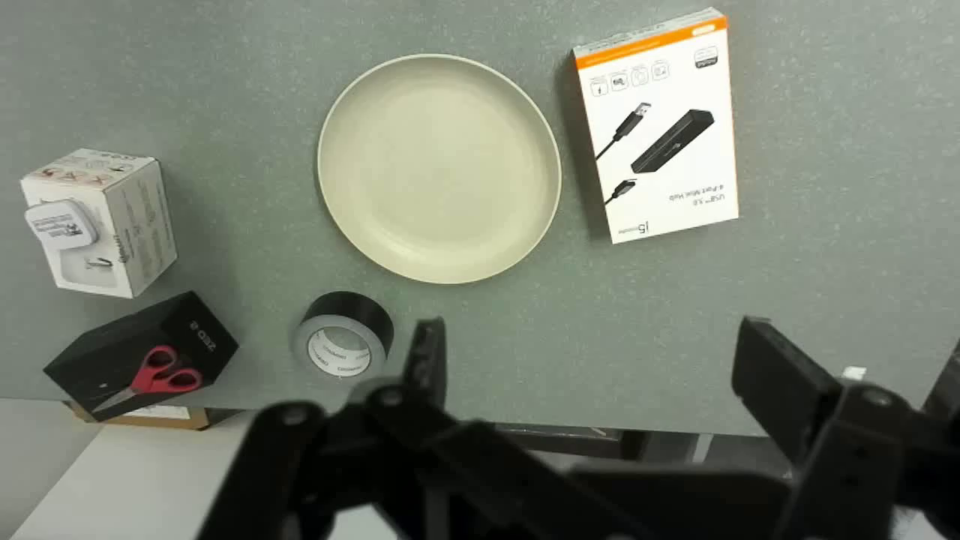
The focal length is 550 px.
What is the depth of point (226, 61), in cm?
55.2
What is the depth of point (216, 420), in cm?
102.5
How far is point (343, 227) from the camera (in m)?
0.605
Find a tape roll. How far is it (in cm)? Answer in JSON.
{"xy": [351, 349], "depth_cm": 73.8}
